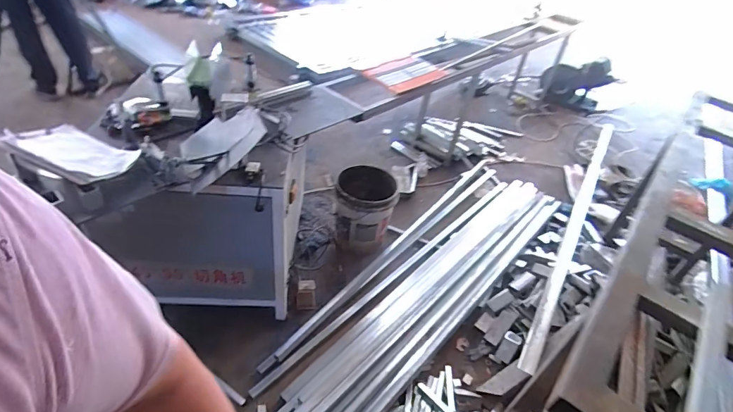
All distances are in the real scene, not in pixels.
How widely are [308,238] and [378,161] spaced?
3.013 ft

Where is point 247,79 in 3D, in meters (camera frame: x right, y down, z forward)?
(-0.420, -0.443, 1.409)

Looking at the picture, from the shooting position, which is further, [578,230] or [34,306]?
[578,230]

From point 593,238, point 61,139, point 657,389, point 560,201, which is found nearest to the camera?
point 61,139

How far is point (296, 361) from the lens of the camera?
1.474 metres

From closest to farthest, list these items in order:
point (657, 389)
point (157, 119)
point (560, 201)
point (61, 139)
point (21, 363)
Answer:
point (21, 363) < point (61, 139) < point (157, 119) < point (657, 389) < point (560, 201)

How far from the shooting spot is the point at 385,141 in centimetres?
267.7

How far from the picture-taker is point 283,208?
49.80 inches

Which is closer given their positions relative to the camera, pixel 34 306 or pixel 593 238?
pixel 34 306

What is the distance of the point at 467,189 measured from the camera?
2348 millimetres

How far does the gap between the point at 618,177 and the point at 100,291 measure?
9.288ft

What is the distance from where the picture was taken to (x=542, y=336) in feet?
4.770

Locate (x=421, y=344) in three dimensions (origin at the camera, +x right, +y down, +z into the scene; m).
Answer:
(0.209, 0.523, 1.524)

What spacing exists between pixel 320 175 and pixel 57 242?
2.127 metres

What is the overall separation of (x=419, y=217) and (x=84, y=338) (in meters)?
1.899

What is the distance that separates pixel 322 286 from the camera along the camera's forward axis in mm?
1872

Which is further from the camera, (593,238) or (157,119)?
(593,238)

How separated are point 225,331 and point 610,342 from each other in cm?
131.4

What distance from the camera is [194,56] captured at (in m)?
1.521

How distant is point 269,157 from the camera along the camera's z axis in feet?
4.213

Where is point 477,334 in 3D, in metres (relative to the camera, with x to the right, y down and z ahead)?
(0.452, 0.523, 1.639)

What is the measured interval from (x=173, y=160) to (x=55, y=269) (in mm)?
959

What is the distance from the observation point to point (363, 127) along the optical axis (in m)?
2.729
